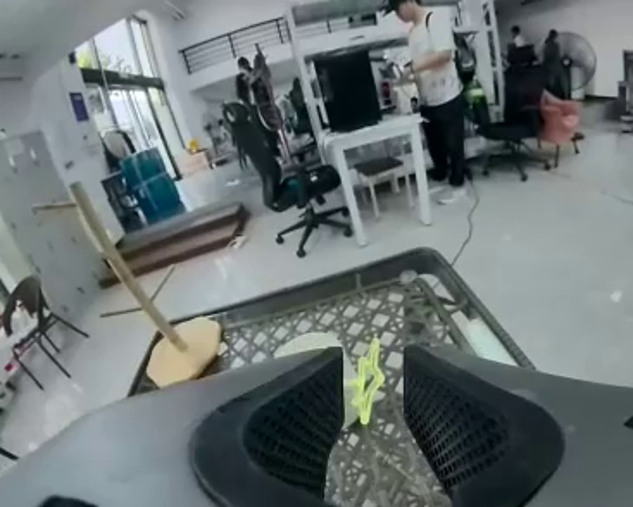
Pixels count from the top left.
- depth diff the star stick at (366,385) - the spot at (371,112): -1.14 m
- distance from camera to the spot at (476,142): 2.36 m
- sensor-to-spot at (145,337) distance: 1.74 m
